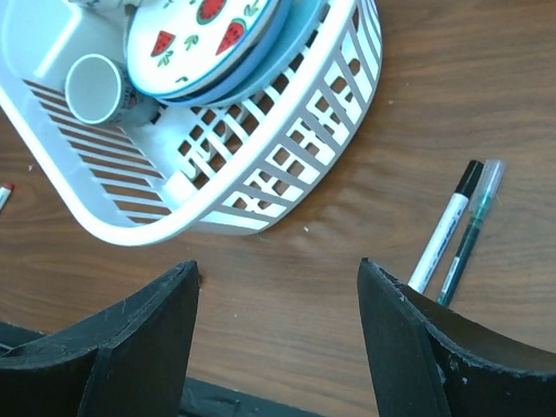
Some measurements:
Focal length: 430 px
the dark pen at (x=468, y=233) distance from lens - 33.7 centimeters
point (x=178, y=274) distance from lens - 12.6 centimeters
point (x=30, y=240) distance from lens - 58.6 centimeters
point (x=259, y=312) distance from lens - 41.4 centimeters
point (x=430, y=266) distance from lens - 34.6 centimeters
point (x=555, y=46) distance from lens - 33.9 centimeters
